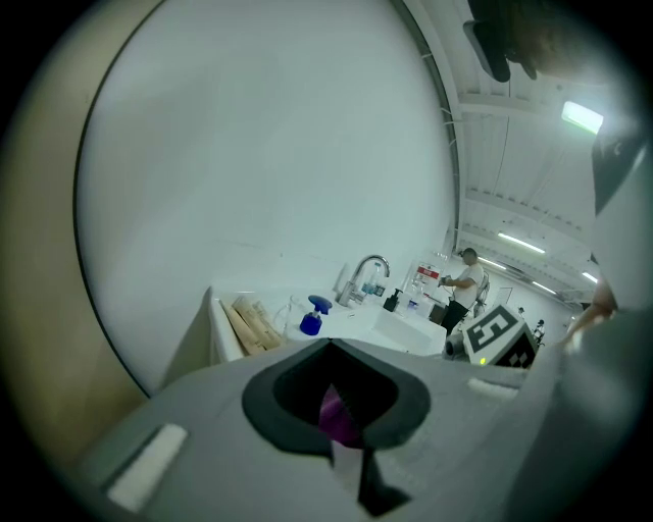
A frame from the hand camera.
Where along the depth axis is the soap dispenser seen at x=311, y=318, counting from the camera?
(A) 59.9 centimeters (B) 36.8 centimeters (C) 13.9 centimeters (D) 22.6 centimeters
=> D
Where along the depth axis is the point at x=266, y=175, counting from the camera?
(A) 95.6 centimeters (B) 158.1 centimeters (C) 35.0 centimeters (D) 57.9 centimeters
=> C
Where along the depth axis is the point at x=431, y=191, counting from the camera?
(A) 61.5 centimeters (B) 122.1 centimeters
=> B
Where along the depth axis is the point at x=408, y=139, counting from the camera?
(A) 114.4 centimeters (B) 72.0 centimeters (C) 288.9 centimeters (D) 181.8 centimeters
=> B
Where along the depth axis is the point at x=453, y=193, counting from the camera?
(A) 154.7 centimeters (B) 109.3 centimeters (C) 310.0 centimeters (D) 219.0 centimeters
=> D
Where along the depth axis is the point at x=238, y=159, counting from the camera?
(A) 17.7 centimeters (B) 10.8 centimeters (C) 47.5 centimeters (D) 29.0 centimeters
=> D
